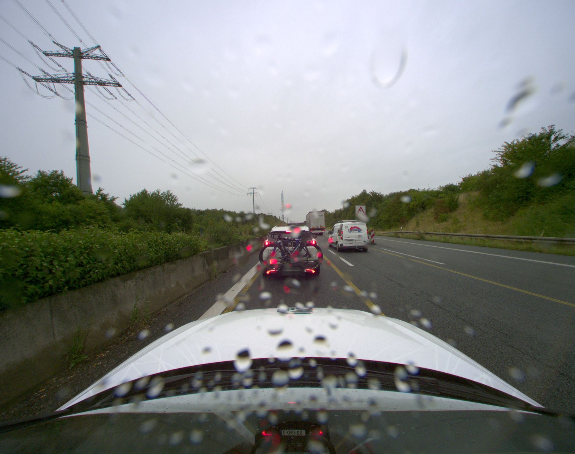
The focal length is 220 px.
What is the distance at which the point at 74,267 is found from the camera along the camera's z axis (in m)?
2.66

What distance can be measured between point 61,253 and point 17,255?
0.36 metres

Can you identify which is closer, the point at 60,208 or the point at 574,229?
the point at 574,229

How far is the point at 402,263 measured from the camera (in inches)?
334

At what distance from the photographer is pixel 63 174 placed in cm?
3129

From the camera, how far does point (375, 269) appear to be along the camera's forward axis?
24.3 feet

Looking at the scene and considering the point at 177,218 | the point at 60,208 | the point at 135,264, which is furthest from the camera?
the point at 177,218

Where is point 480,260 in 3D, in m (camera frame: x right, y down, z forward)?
(7.86, 1.35, 8.66)

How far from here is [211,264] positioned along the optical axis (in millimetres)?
6836

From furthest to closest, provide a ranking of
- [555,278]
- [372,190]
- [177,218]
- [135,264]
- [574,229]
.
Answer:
1. [372,190]
2. [177,218]
3. [574,229]
4. [555,278]
5. [135,264]

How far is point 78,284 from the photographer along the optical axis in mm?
2768

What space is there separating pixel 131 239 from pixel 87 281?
3.78 ft

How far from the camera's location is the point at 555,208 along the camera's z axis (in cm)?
1373

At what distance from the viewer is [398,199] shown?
4008cm

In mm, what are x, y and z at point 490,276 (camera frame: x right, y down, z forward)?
(5718, 1387, 5970)

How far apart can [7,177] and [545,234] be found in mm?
39676

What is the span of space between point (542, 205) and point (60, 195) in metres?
50.7

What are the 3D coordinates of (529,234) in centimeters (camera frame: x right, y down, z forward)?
(1529, 45, 1330)

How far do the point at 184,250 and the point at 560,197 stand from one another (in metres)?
22.9

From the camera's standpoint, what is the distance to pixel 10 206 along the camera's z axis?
763 inches

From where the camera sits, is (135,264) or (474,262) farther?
(474,262)

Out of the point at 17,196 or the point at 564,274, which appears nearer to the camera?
the point at 564,274

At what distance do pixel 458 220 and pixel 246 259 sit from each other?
23565 millimetres
